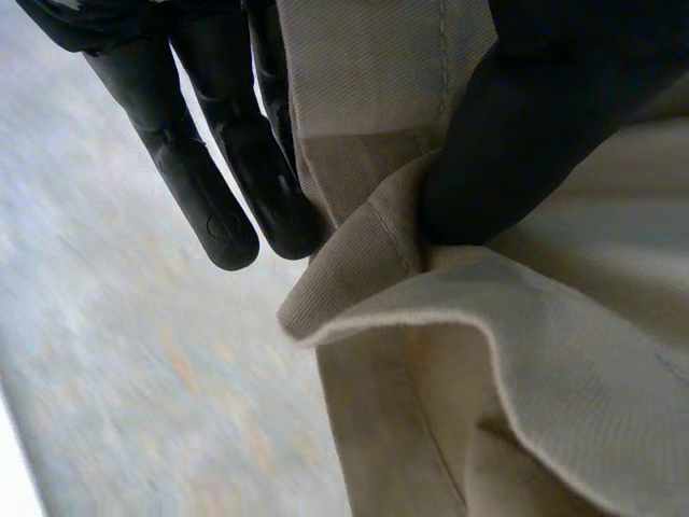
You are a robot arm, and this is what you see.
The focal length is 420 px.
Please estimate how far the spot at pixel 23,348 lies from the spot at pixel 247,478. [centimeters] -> 38.1
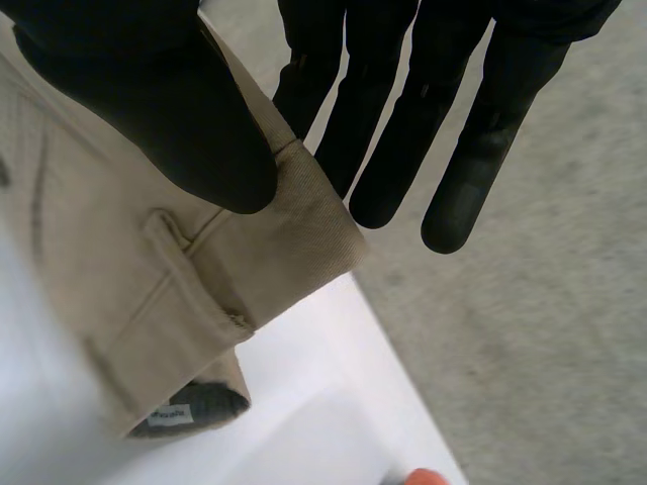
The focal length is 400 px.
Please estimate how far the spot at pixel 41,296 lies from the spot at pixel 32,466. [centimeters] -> 12.4
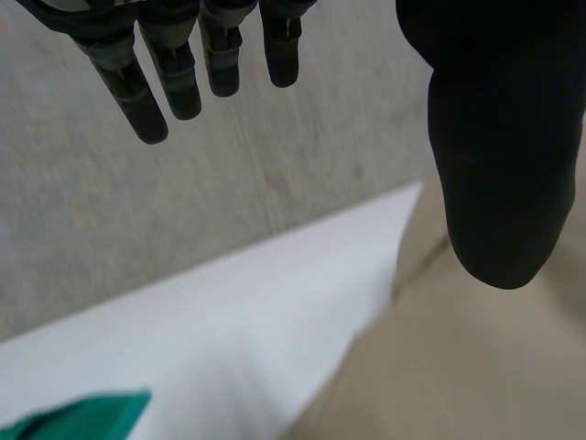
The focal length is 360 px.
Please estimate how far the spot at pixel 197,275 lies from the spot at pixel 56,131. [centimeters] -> 31.4
